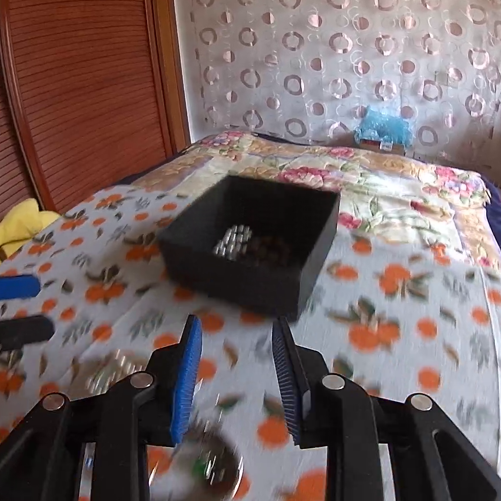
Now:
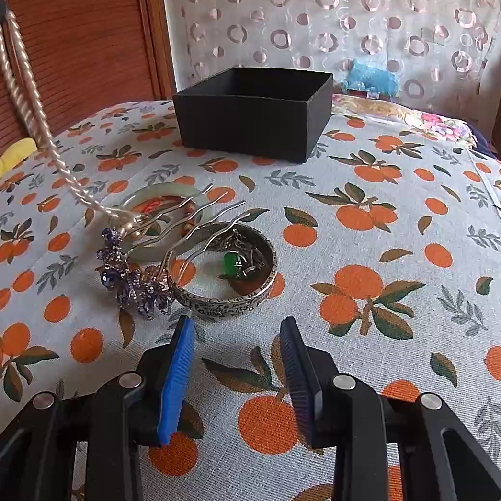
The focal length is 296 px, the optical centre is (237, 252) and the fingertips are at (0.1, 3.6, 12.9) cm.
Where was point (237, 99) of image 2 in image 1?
[222, 261]
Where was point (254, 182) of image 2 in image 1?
[237, 353]
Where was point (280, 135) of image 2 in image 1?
[269, 300]
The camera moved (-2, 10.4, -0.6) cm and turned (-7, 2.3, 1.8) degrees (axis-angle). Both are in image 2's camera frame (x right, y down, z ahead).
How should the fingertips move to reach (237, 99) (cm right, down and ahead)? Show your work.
In image 1: (222, 261)
Lens distortion: too large to triangulate
Depth by eye ≈ 22.0 cm
Right of the camera ≈ 0.0 cm
Down from the camera ≈ -12.6 cm
Offset = (right, down, depth) - fingertips = (0.0, -12.6, 22.0) - (0.1, 3.6, 12.9) = (-0.1, -16.2, 9.1) cm
Between the fingers? no
